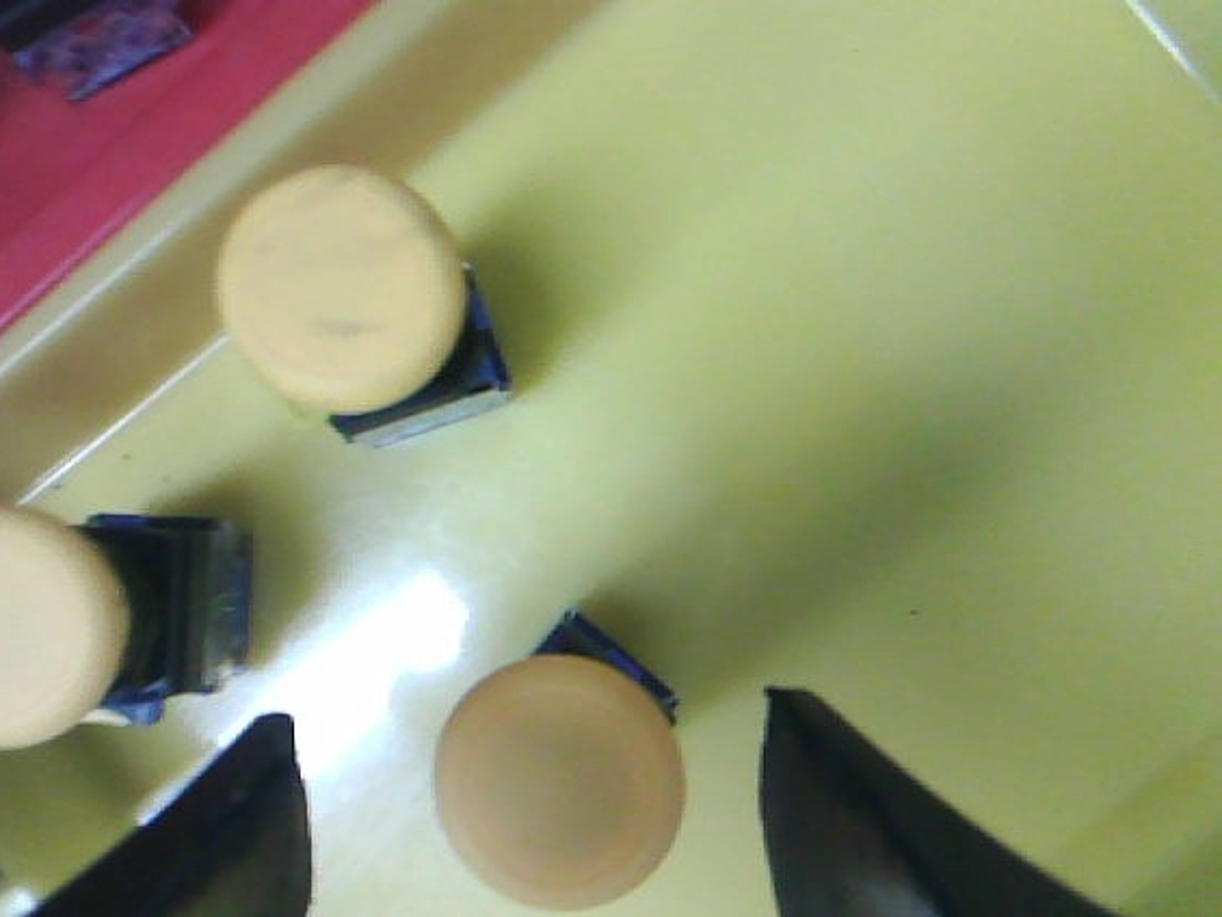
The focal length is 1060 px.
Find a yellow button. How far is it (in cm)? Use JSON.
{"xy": [561, 766], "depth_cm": 15.8}
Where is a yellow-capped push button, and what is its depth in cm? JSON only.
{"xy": [3, 615], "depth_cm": 16.4}
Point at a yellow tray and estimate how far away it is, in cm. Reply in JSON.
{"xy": [848, 280], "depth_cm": 23.1}
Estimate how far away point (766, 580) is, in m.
0.23
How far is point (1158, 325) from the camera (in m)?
0.23
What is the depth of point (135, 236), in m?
0.21
